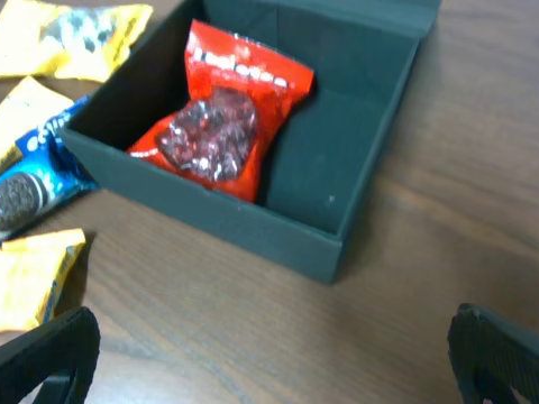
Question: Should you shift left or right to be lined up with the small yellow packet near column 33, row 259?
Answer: left

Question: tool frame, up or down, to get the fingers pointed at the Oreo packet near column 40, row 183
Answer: down

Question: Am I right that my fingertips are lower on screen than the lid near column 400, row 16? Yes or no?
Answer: yes

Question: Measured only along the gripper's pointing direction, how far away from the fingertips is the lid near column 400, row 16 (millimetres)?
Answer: approximately 249 millimetres

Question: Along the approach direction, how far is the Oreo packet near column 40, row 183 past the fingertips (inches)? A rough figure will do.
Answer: approximately 7 inches

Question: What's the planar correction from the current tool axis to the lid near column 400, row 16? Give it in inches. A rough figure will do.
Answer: right by 4 inches / up by 3 inches

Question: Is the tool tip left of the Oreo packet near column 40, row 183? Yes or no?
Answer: no

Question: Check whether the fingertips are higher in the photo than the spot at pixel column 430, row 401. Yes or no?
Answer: yes

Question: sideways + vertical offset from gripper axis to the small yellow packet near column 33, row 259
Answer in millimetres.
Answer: left by 166 millimetres / down by 71 millimetres

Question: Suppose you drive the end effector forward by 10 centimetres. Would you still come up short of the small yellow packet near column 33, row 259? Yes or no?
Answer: yes

